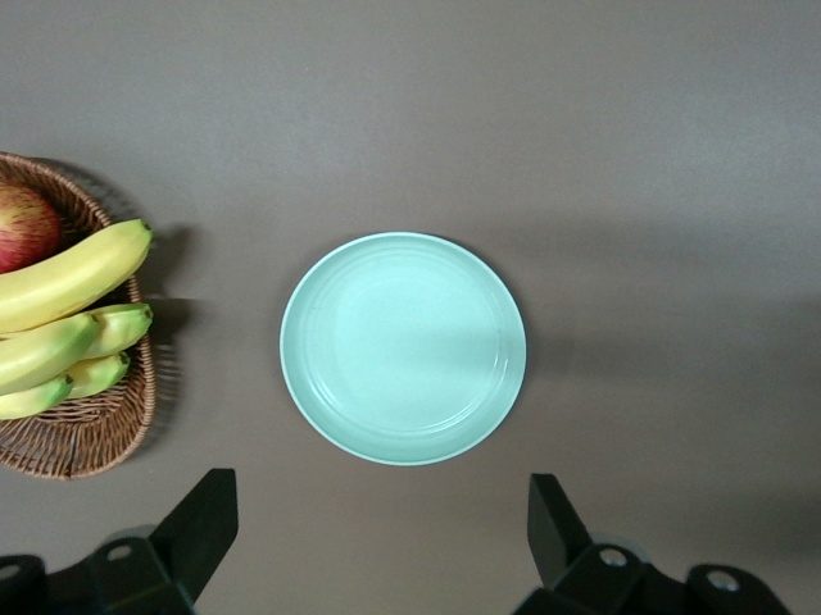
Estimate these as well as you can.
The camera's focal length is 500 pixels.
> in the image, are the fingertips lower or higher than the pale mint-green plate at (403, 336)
The fingertips are lower in the image.
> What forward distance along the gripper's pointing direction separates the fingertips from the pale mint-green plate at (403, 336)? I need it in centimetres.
In the gripper's forward direction, the gap from the tips to the pale mint-green plate at (403, 336) measures 25.7 centimetres.
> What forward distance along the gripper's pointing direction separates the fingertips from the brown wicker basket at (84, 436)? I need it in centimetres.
In the gripper's forward direction, the gap from the tips to the brown wicker basket at (84, 436) measures 28.0 centimetres.
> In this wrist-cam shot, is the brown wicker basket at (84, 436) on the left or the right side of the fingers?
The brown wicker basket at (84, 436) lies to the gripper's left.
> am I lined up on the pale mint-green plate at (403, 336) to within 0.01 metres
Nope.
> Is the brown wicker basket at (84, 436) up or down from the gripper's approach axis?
In the gripper frame, pointing straight at the brown wicker basket at (84, 436) requires the gripper to move down.
